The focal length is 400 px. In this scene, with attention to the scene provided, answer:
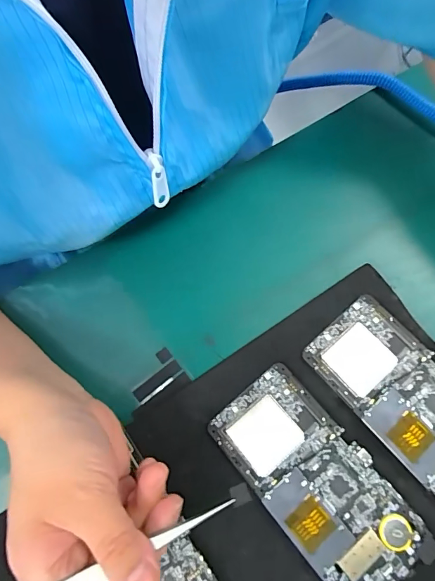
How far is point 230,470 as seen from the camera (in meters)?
0.274

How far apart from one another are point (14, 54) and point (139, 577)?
9.56 inches

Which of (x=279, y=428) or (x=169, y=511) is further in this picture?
(x=279, y=428)

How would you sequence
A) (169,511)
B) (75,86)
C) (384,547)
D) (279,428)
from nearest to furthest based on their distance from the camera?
(75,86) < (169,511) < (384,547) < (279,428)

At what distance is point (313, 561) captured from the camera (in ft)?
0.813

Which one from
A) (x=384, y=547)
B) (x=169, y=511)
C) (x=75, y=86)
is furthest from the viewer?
(x=384, y=547)

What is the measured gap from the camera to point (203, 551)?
0.258 m

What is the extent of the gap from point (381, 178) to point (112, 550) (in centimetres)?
34.9

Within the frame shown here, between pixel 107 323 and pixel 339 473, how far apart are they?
20.4 centimetres

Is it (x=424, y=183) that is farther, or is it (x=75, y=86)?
(x=424, y=183)

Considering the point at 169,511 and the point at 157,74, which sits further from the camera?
the point at 169,511

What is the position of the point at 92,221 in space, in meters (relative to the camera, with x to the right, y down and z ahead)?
(-0.077, -0.043, 0.253)

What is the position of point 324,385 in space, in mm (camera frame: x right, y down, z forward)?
(79, 70, 285)

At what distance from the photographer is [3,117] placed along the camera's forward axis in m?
0.195

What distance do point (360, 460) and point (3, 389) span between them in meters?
0.231

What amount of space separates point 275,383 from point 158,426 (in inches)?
3.60

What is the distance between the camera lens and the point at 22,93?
7.33 inches

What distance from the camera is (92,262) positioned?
33.6 centimetres

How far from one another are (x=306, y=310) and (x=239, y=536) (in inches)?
6.48

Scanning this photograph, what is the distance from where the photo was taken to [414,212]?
0.353 m

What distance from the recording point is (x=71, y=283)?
32.7 cm

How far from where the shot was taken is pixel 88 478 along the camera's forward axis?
0.205 m

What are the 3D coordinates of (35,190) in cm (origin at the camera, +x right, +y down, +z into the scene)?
(-10.0, -5.6, 22.7)
